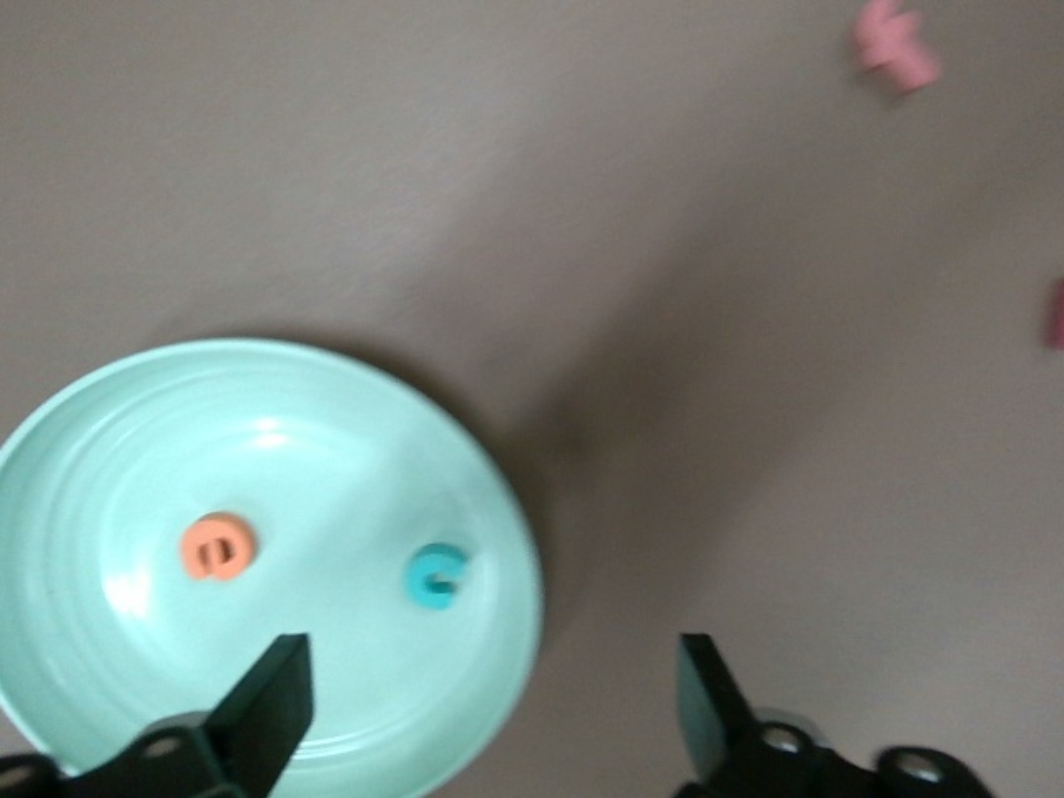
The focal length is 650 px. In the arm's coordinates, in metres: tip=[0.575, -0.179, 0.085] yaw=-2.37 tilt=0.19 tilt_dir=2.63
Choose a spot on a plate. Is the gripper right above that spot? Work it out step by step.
Plate: at (396, 552)
Where the gripper would land: (497, 524)
Offset right in the image ≈ -0.039 m
Offset up in the image ≈ -0.018 m
Image right, in the arm's axes = (cos(yaw), sin(yaw)) = (cos(-2.37), sin(-2.37)) = (-0.717, -0.697)
Image up, in the arm's axes = (-sin(yaw), cos(yaw)) = (0.697, -0.717)
Move = offset right × image right + offset up × image up = -0.039 × (-0.717, -0.697) + (-0.018) × (0.697, -0.717) = (0.015, 0.040) m
Target = tip + move = (0.575, -0.179) + (0.015, 0.040) = (0.590, -0.139) m
Length of the move = √(0.015² + 0.040²) = 0.043 m
Lined up (within 0.02 m)? 0.043 ≥ 0.02, so no
